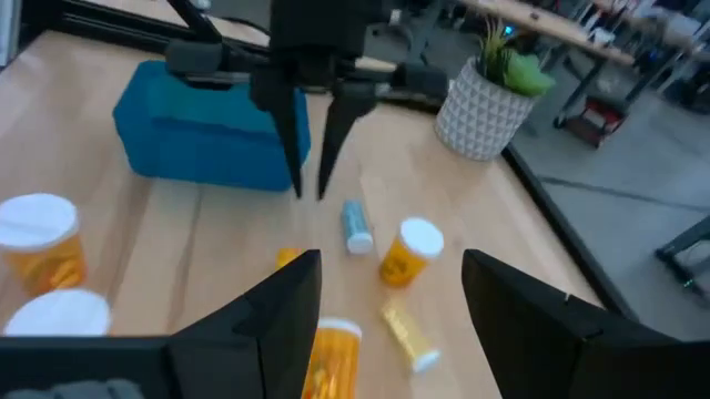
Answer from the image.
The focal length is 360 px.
- Which direction should the pale round cap located at <423, 237> be nudged, right or left, to bring it sideways toward the white cap located at <70, 311> in the picture?
[a] left
[b] right
- a
- From the viewpoint of someone facing the lens, which side is the pale round cap located at <423, 237> on when compared to the white cap located at <70, 311>, left or right?
[a] right
[b] left
- b
